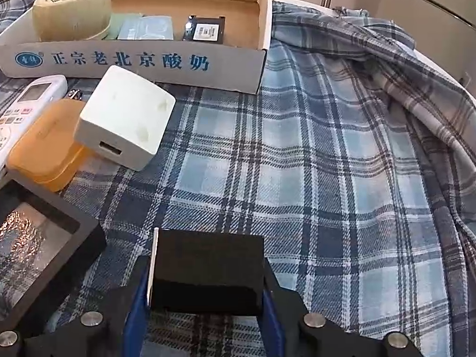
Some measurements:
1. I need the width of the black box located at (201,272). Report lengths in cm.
Something like 3.9 centimeters.
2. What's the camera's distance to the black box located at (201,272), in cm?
Close to 9.6 centimeters.
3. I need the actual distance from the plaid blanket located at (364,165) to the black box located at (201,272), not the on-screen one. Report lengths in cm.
About 13.3 centimeters apart.
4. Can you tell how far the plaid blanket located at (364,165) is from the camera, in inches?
That's 6.5 inches.
